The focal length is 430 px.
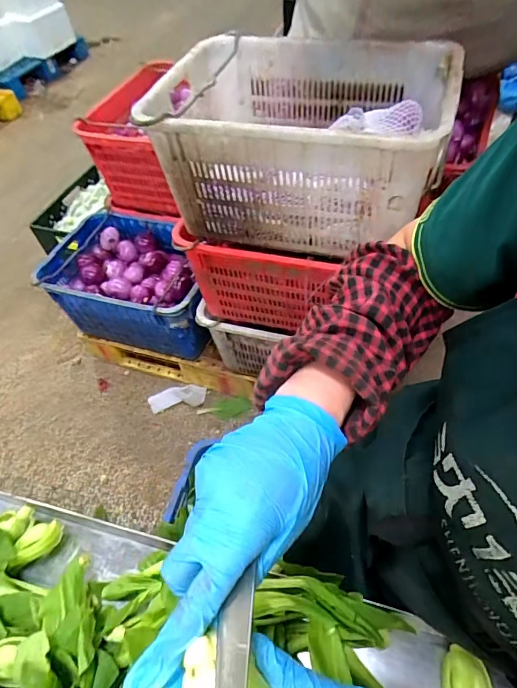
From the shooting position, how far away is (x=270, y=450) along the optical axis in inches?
10.18

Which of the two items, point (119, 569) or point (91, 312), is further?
point (91, 312)

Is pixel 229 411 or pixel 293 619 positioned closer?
pixel 293 619

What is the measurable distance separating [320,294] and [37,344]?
1.357 metres

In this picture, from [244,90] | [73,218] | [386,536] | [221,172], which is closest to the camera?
[386,536]

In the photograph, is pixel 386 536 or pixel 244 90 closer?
pixel 386 536

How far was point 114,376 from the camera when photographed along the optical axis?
1.733m

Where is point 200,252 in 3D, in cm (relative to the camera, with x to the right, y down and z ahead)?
(-13.5, -21.3, 104.3)

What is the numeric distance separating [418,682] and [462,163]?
1.172 m

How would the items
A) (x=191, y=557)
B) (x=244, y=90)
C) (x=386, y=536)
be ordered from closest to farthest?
1. (x=191, y=557)
2. (x=386, y=536)
3. (x=244, y=90)

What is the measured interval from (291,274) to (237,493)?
82.5 cm

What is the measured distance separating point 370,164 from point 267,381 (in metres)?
0.578

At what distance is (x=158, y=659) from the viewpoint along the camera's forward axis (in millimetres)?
205

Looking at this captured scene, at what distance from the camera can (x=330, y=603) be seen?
15.53 inches

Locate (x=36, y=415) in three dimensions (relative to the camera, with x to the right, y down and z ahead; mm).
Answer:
(-843, 276, 1658)

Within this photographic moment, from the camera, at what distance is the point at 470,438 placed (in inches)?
9.45

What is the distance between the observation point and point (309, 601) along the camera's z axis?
0.401 metres

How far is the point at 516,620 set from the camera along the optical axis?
0.250 meters

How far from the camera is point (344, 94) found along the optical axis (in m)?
1.068

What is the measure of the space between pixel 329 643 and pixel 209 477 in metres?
0.238

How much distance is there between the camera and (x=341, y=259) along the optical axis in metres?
0.969

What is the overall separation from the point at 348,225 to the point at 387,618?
711mm

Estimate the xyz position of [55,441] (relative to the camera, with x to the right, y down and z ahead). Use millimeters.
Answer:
(-735, 361, 1575)
